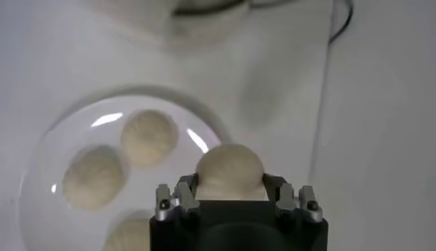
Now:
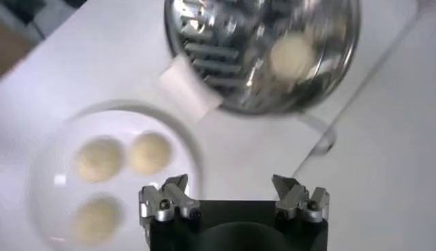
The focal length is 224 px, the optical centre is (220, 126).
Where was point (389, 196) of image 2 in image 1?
[406, 122]
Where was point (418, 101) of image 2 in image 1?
[405, 12]
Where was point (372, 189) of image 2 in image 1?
[386, 121]
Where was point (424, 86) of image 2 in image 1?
out of view
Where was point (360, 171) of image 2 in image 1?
[367, 106]
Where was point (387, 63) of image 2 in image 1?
out of view
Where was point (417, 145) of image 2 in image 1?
[419, 59]
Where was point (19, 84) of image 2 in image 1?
out of view
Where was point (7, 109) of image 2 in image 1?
out of view
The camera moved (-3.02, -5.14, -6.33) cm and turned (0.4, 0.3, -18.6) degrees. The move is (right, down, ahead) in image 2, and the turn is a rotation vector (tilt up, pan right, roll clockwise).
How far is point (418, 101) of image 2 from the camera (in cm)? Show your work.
Same point in image 1: (405, 12)
Lens distortion: small
Without the rotation = (405, 12) rotated by (-0.4, -0.3, 18.6) degrees = (429, 79)
Disparity in y = 79 − 101 = -22 px
Pixels from centre = 79 − 126 = -47 px
Depth = (focal length × move down − pixels from centre × move ahead) / disparity = (224 × (-5.14) − (-47) × (-6.33)) / (-22) = (-1151.36 − 297.51) / (-22) = -1448.87 / (-22) = 65.9 cm
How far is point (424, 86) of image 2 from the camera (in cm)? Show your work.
Same point in image 1: out of view, so can't triangulate
Depth ≈ 65.2 cm
